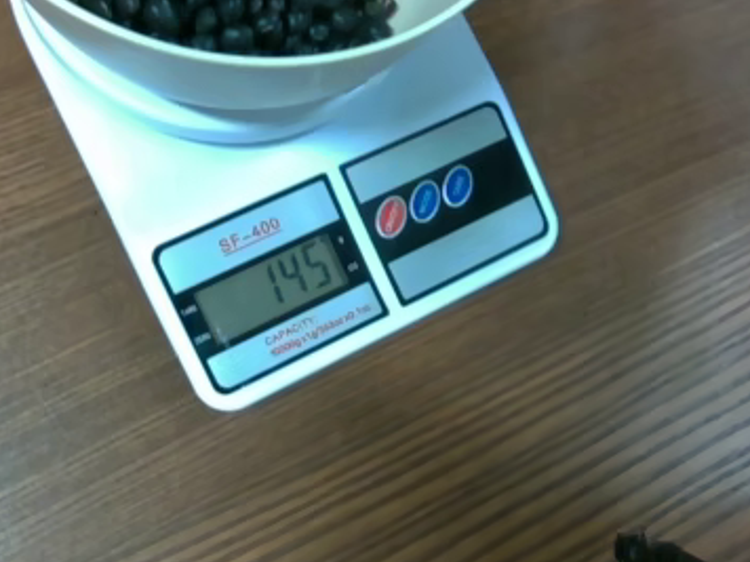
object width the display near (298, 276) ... 21 mm.
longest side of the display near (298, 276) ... 50 mm.
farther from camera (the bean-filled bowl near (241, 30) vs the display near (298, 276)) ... The display.
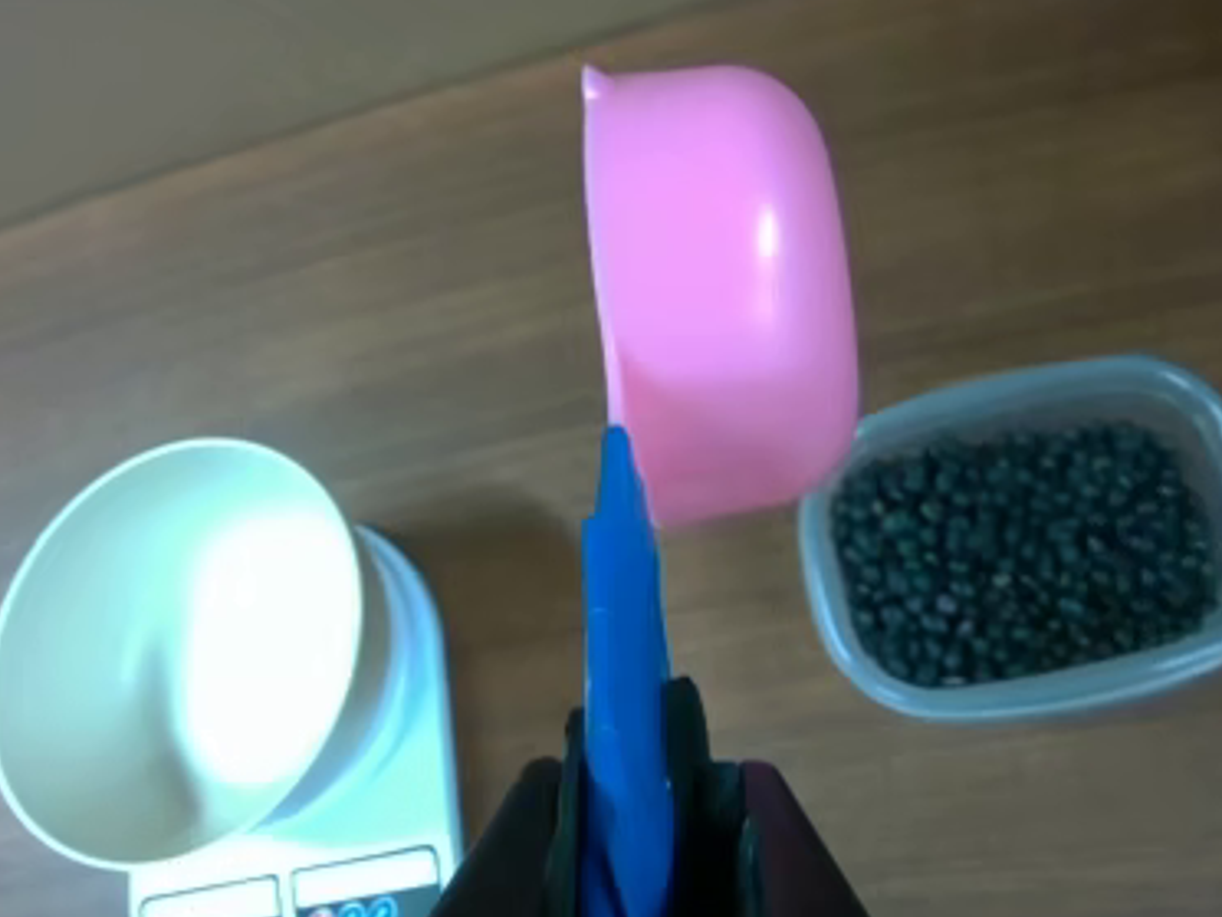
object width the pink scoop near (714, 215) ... 33 mm.
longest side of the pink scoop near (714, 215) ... 62 mm.
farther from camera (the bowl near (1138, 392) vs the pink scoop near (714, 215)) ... The bowl.
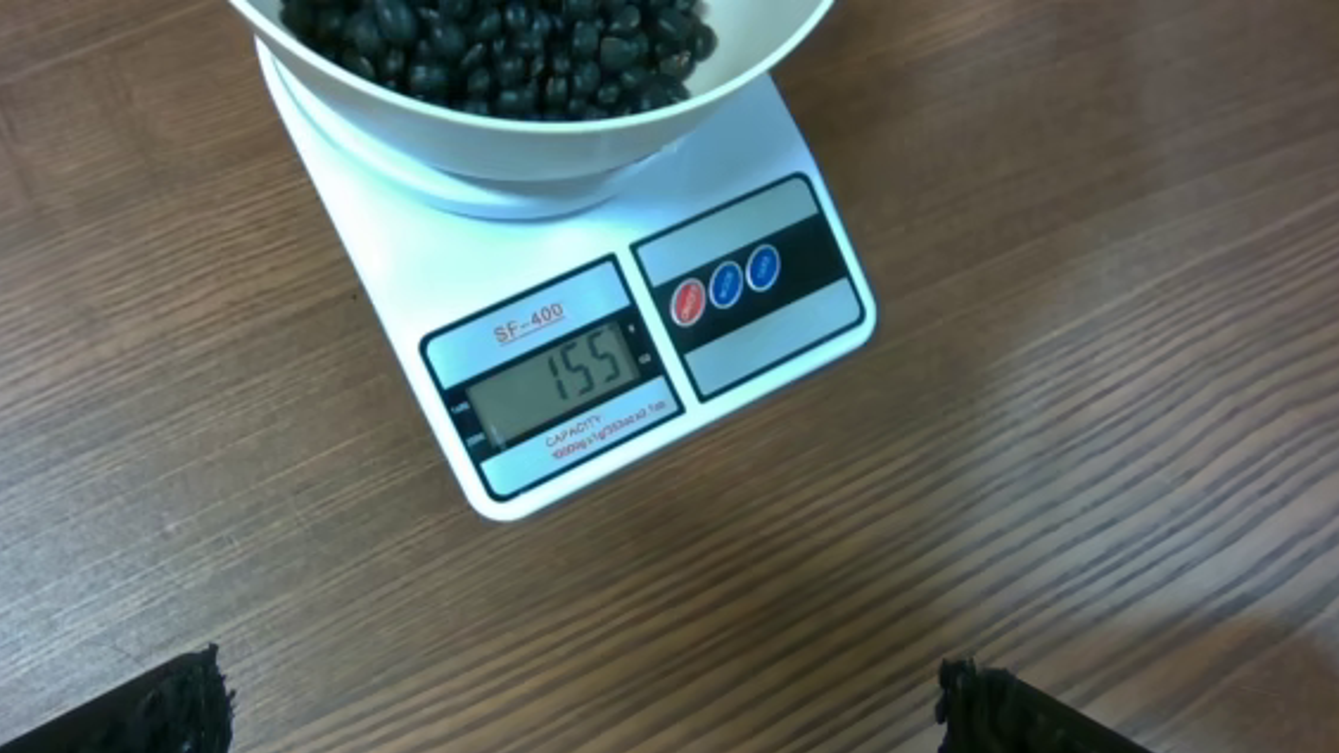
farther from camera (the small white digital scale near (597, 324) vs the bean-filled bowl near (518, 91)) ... The small white digital scale.
